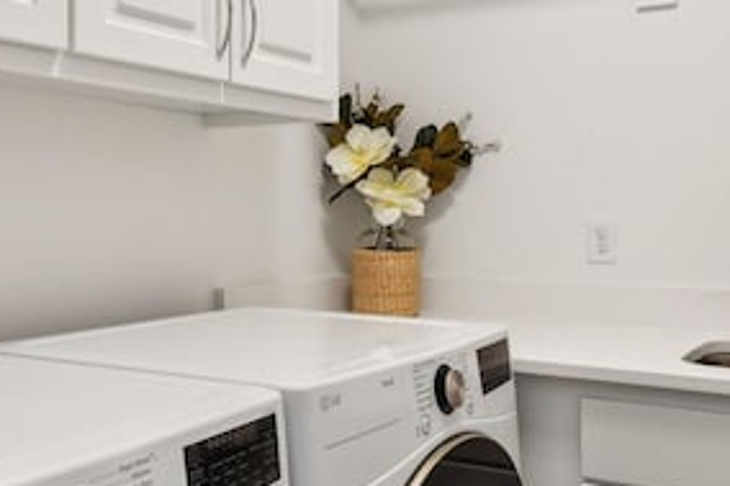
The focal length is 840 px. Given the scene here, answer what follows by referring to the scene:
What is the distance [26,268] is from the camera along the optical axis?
1.51 metres

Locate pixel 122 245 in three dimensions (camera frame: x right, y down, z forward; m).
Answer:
(-0.47, 0.00, 1.69)

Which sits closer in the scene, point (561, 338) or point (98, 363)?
point (98, 363)

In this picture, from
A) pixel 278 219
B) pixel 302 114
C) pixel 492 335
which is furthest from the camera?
pixel 278 219

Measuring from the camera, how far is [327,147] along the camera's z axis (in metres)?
2.26

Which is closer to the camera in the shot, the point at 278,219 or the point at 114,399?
the point at 114,399

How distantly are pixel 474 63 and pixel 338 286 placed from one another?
2.30 feet

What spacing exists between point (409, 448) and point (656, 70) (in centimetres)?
125

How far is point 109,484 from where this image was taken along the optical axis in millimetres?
764

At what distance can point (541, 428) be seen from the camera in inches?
63.0

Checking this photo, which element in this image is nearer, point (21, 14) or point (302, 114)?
point (21, 14)

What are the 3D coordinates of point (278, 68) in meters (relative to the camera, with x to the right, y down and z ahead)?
(-0.16, -0.33, 1.60)

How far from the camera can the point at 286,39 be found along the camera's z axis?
5.28 ft

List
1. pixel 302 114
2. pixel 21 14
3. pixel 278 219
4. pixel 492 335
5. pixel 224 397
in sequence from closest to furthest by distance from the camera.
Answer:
pixel 224 397 < pixel 21 14 < pixel 492 335 < pixel 302 114 < pixel 278 219

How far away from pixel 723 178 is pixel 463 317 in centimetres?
72

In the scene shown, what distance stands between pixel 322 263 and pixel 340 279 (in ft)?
0.21

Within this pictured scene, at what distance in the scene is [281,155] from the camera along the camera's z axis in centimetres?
212

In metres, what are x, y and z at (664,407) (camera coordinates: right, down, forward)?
(0.53, 0.29, 1.46)

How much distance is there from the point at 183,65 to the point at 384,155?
77 centimetres

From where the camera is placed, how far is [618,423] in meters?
1.50

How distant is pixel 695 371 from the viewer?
143 cm

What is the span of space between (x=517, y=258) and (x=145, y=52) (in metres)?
1.19

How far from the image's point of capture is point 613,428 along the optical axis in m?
1.51
